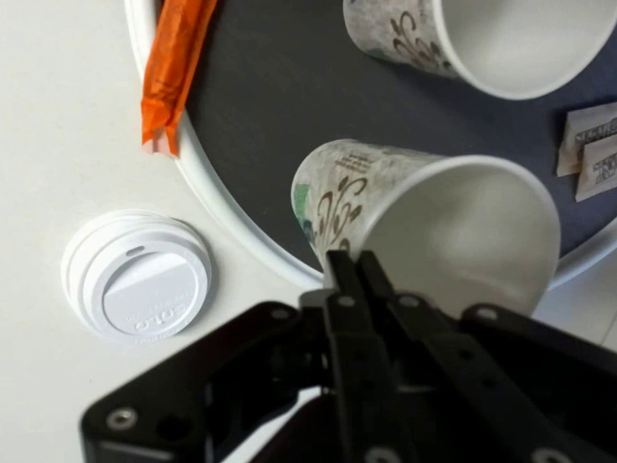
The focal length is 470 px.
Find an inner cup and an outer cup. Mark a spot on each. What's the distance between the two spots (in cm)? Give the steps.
Inner cup: pixel (463, 235), depth ~ 22.0 cm
Outer cup: pixel (518, 45), depth ~ 21.8 cm
Difference in the image plane ~ 9.1 cm
Depth difference = 22.0 - 21.8 = 0.2 cm
Distance = sqrt(difference in the image plane**2 + depth difference**2) = sqrt(9.1**2 + 0.2**2) = 9.1 cm
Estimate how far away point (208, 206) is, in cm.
28.8
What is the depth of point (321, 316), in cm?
12.9
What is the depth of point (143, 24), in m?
0.24
